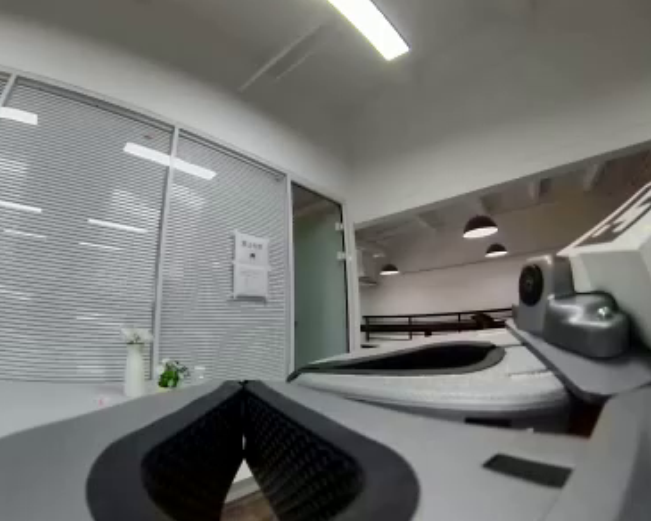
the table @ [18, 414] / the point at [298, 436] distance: 3.6ft.
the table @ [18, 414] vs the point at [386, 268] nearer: The table @ [18, 414].
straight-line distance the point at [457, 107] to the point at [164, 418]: 11.3ft.
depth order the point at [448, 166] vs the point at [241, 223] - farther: The point at [448, 166].
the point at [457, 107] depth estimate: 8.8ft.
